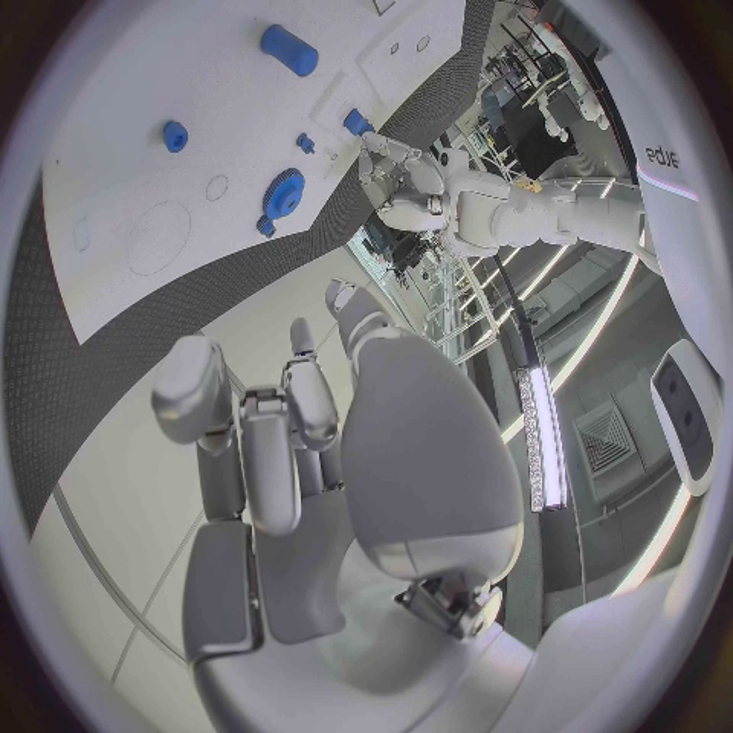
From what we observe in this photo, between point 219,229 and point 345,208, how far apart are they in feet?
1.250

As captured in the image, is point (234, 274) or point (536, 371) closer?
point (234, 274)

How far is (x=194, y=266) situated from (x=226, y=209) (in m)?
0.068

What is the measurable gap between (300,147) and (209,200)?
0.116 meters

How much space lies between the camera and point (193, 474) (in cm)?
85.2

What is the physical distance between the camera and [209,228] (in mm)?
168

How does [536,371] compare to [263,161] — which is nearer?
[263,161]

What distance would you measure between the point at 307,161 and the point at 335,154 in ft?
0.130

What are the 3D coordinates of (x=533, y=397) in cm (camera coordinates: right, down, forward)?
(57.5, 8.3, 53.1)

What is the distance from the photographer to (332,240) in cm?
62.6

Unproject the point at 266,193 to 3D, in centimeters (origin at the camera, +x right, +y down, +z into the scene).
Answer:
(-11.2, -16.8, 20.2)

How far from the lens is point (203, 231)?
162mm

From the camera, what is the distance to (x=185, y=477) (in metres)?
0.816

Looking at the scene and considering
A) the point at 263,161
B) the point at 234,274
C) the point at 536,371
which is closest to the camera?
the point at 263,161

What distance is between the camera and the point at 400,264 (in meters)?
2.069

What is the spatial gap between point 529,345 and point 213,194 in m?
0.868

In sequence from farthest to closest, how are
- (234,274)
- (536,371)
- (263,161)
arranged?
(536,371)
(234,274)
(263,161)

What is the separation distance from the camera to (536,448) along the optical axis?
48.1 centimetres

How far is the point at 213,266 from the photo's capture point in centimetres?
22.4

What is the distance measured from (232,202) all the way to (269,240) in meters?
0.143

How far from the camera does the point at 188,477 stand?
2.722ft

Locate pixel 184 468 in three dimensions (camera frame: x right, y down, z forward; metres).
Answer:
(-0.942, 0.440, 0.823)
